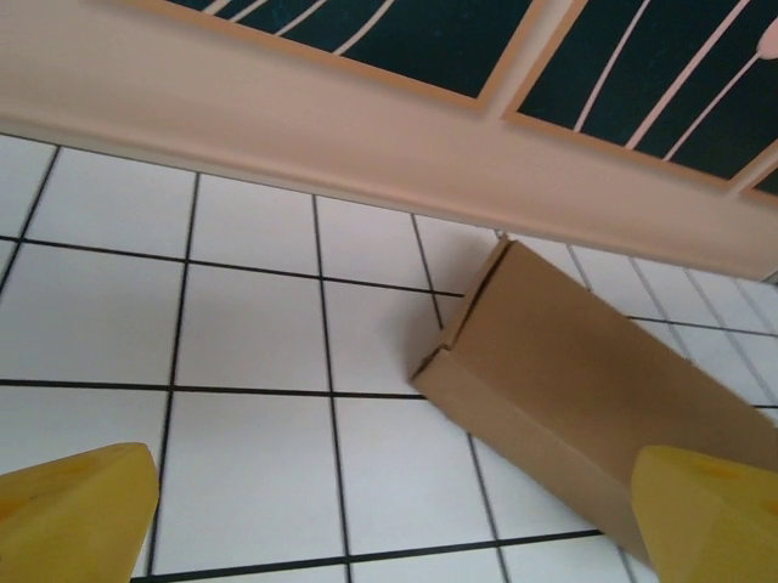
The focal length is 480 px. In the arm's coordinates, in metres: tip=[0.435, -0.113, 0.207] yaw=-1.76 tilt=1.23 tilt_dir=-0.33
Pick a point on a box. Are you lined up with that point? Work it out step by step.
Box: pixel (539, 367)
Going straight down, the gripper lands: below the image
Error right in the image ≈ 0.166 m
Error up in the image ≈ 0.152 m
Image right, in the arm's axes = (cos(yaw), sin(yaw)) = (cos(-1.76), sin(-1.76)) = (-0.188, -0.982)
Image up, in the arm's axes = (-sin(yaw), cos(yaw)) = (0.982, -0.188)
Move = error right * image right + error up * image up = 0.166 * (-0.188, -0.982) + 0.152 * (0.982, -0.188) = (0.118, -0.192) m
Goal = tip + move = (0.435, -0.113) + (0.118, -0.192) = (0.553, -0.305) m
Length of the move = sqrt(0.118^2 + (-0.192)^2) = 0.225 m
Lined up (within 0.02 m)? 0.225 >= 0.02, so no
